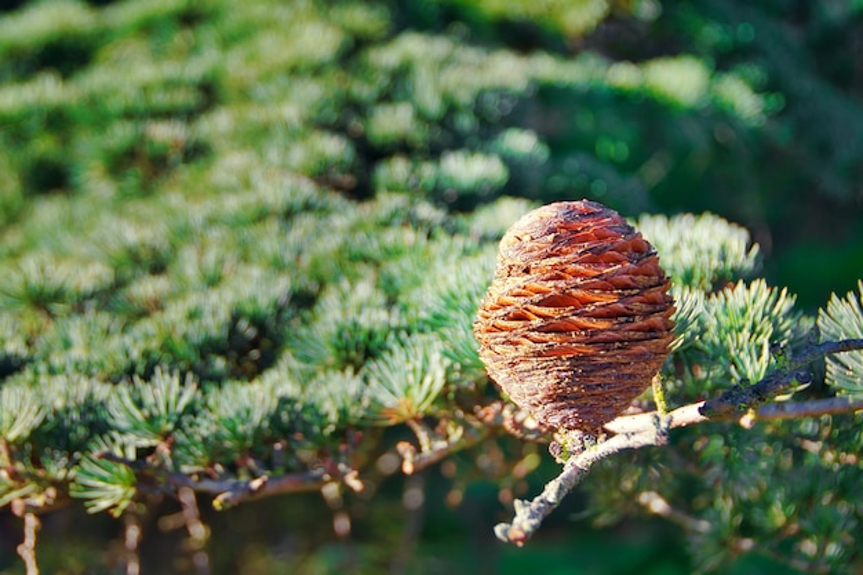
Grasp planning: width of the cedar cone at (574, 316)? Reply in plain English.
Something like 0.065 meters.
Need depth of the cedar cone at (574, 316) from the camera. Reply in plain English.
0.437 meters, roughly.
